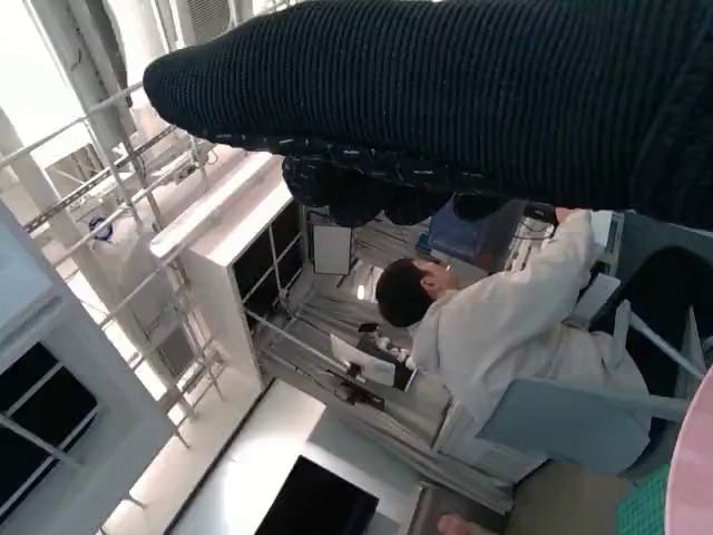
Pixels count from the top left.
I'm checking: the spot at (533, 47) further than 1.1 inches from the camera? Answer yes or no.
yes

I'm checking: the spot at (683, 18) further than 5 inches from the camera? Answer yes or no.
no

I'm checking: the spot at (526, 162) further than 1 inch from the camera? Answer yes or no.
yes

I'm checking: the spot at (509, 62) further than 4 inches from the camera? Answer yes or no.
no

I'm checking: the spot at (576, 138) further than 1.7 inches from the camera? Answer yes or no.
yes

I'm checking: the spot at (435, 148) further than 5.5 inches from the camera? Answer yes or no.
no

